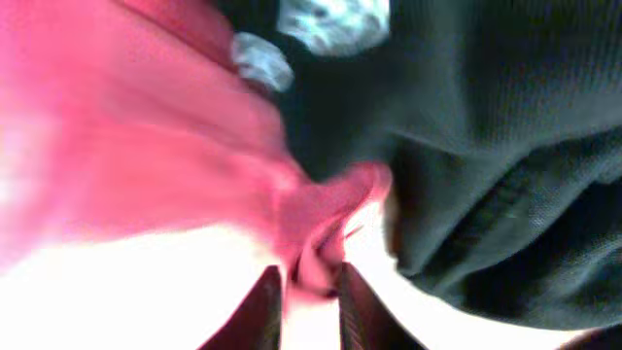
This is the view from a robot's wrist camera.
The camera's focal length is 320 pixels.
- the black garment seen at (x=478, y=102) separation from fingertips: 2.7in.
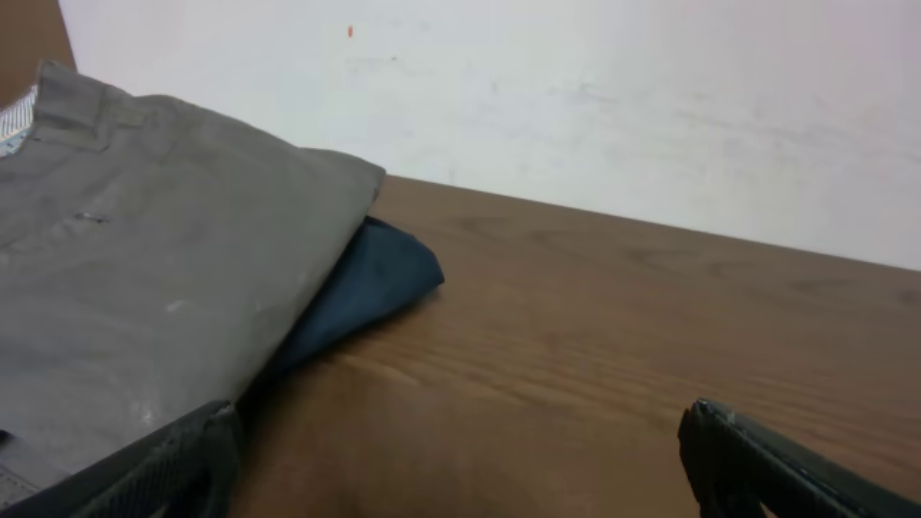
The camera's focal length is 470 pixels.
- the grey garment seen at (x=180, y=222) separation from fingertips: 8.1in.
